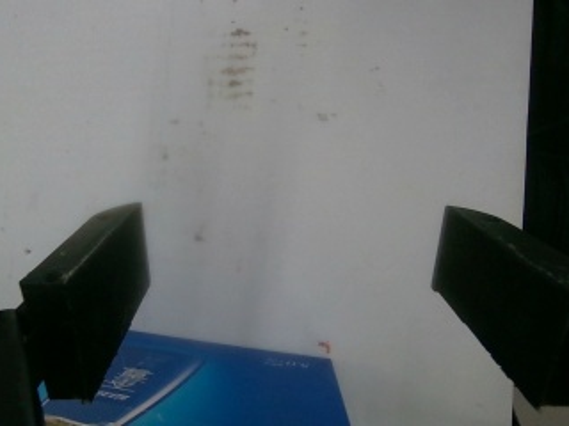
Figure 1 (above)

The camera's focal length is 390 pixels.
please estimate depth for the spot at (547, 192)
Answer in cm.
Looks like 42.9 centimetres.
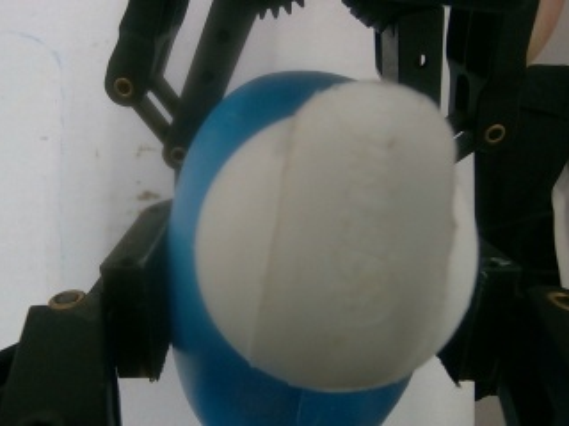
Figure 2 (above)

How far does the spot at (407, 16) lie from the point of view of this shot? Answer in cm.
It's 9.0 centimetres away.
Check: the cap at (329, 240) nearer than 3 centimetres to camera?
No.
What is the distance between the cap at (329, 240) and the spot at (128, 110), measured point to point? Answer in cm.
Somewhere around 25.3 centimetres.
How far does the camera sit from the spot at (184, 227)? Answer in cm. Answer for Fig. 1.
It's about 32.1 centimetres away.
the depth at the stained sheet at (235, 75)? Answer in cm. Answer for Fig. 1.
32.9 centimetres from the camera.
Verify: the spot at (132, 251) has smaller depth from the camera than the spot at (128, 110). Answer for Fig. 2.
Yes.
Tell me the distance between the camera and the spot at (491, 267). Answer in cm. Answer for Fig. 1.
It's about 8.6 centimetres away.
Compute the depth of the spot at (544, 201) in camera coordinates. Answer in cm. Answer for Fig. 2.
Its depth is about 39.9 centimetres.
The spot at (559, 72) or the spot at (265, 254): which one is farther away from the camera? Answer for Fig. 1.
The spot at (559, 72) is the farther one.
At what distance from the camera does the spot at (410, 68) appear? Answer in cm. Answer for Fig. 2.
Approximately 9.6 centimetres.
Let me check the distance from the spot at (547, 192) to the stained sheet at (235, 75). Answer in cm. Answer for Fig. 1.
About 34.7 centimetres.
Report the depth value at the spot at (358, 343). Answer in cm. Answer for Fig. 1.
I'd say 31.2 centimetres.
